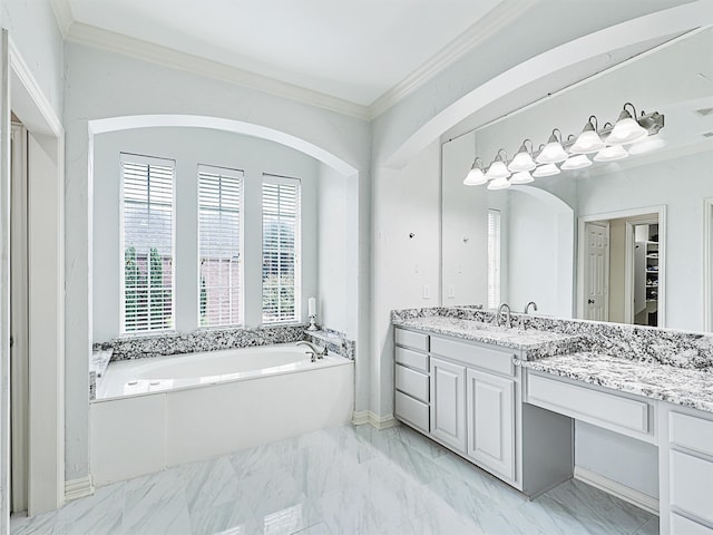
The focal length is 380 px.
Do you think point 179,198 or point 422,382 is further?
point 179,198

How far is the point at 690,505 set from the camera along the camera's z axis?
148 cm

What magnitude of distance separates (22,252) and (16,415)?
87 centimetres

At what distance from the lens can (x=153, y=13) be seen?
2.11 metres

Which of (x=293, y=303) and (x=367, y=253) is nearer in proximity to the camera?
(x=367, y=253)

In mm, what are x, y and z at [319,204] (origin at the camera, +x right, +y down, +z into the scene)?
(-434, -733, 4445)

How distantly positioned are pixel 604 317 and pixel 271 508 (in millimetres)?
2253

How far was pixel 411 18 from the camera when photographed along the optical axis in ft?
7.04

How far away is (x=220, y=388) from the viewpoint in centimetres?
271

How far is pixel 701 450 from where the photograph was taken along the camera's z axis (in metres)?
1.45

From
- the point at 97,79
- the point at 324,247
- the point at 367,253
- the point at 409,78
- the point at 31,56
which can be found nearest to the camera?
the point at 31,56

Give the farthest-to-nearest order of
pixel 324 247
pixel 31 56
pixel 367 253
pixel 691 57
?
pixel 324 247, pixel 367 253, pixel 691 57, pixel 31 56

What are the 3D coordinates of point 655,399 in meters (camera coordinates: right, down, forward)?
(1.24, 0.55, 1.58)

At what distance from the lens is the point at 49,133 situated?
202cm

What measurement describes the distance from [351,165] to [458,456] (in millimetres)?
2376

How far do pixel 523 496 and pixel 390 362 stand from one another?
1.36 m

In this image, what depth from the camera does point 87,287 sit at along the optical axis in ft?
7.41

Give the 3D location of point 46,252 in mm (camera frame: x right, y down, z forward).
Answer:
(-1665, -81, 2049)

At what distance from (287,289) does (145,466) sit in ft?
7.37

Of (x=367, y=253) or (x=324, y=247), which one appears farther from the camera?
(x=324, y=247)

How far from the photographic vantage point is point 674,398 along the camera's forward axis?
150cm

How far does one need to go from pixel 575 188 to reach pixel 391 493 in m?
2.28

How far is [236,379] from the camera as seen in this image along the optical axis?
2.77 meters
